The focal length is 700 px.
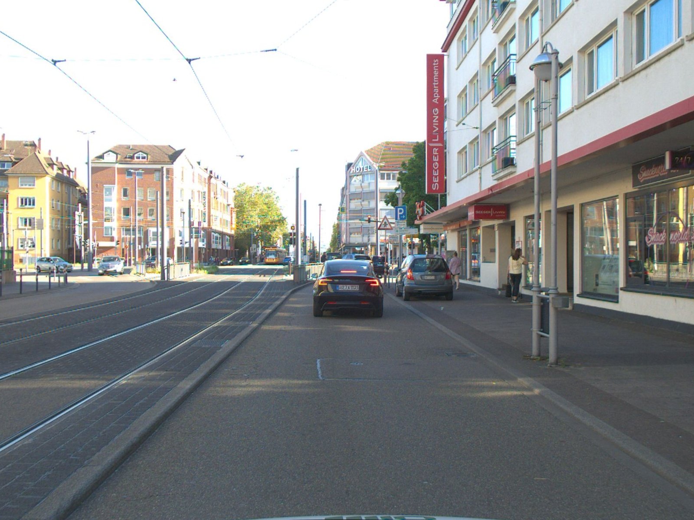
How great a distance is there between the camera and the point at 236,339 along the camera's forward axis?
12434 mm

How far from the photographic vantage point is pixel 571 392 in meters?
7.94

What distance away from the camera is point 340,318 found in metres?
17.7

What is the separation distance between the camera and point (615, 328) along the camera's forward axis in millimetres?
14557

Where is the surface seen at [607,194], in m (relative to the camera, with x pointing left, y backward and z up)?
(-6.38, -17.20, 1.53)

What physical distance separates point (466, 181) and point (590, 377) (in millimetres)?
26249

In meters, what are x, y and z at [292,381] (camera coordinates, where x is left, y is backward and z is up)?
(0.68, -8.78, -1.45)

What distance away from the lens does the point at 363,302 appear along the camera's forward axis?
55.6ft

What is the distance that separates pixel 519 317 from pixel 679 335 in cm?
487

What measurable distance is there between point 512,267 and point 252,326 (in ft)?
37.5

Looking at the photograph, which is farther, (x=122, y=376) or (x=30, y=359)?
(x=30, y=359)

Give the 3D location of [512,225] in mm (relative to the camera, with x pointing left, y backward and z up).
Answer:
(-6634, -28058, 1328)

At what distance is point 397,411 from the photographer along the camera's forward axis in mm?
7053

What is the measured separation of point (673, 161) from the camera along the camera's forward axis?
39.7 ft

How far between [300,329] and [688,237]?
7913 millimetres

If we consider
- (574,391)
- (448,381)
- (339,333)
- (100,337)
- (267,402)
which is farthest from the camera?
(339,333)

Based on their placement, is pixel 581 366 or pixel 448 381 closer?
pixel 448 381

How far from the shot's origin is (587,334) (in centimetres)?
1356

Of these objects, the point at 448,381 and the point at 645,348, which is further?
the point at 645,348

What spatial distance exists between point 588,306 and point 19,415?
50.3ft

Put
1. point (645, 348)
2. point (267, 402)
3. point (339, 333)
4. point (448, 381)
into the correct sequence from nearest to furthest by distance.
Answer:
point (267, 402)
point (448, 381)
point (645, 348)
point (339, 333)

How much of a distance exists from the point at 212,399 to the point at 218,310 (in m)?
11.8

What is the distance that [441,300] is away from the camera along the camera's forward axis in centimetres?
2476
